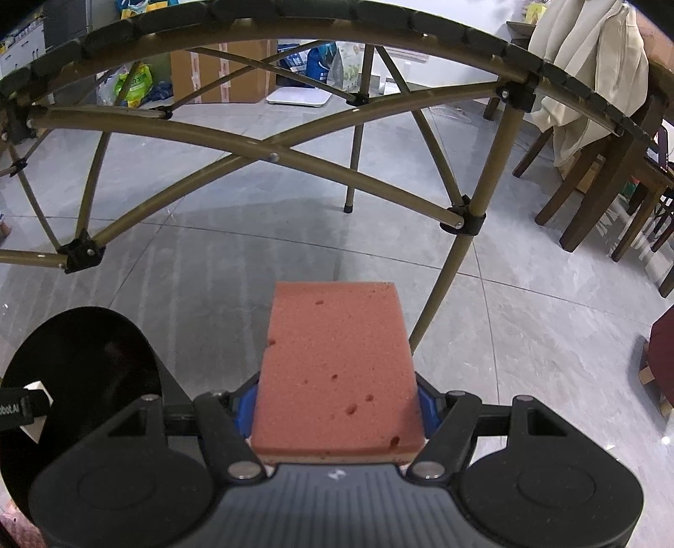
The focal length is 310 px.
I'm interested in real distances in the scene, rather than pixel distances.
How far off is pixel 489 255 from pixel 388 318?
0.732m

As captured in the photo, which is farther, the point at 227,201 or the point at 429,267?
the point at 227,201

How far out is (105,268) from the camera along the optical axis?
59.7 cm

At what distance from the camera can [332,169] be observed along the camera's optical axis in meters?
0.222

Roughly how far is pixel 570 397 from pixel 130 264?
1.044 m

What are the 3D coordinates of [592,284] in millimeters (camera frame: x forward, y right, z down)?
(766, 814, -65)

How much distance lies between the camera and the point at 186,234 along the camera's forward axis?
2.244ft

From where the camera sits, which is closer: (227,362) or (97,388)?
(97,388)

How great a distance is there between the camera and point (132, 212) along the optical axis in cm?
21.9

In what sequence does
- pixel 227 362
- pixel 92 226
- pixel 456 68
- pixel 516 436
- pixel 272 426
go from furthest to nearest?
pixel 456 68
pixel 92 226
pixel 227 362
pixel 272 426
pixel 516 436

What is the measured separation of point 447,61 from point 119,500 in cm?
221.6

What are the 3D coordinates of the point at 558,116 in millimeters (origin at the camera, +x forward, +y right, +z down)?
(584, 604, -520)

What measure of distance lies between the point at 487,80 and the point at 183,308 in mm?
2132

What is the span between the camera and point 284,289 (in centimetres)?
16.1

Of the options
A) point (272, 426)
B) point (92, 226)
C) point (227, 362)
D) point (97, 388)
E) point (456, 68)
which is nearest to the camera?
point (272, 426)

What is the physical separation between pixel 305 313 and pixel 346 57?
6.101ft

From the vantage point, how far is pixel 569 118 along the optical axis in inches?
23.21

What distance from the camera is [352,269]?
670 mm

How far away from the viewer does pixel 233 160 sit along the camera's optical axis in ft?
0.685

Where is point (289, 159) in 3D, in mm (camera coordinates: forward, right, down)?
(206, -36, -104)

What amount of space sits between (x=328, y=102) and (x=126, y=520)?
1694 mm

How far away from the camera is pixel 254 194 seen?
31.46 inches

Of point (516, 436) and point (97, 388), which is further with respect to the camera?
point (97, 388)
